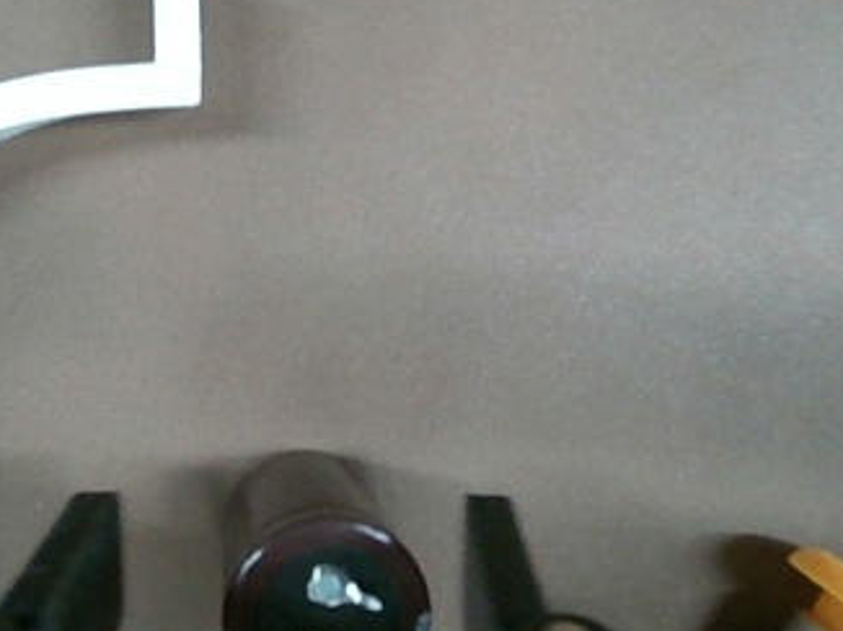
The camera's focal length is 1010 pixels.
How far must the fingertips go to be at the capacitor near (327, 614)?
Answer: 3.1 cm
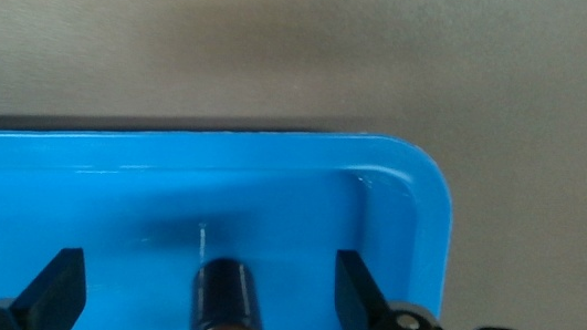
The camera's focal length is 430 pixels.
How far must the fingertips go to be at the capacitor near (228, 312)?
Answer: 1.5 cm
